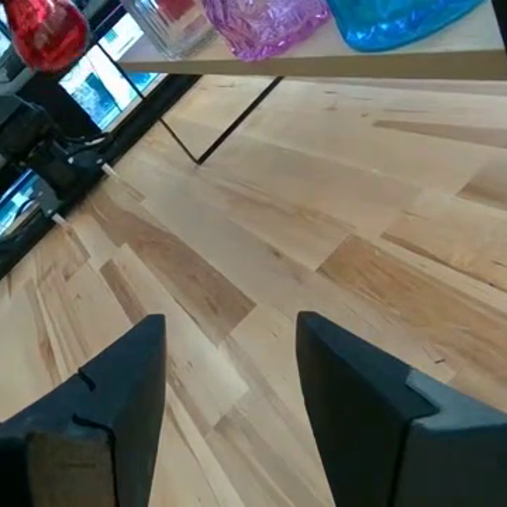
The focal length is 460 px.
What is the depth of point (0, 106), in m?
0.64
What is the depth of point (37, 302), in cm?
57.4
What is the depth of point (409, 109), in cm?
36.8
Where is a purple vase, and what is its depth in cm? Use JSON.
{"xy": [262, 26], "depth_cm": 22.0}
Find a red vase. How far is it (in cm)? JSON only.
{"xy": [47, 21], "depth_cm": 38.3}
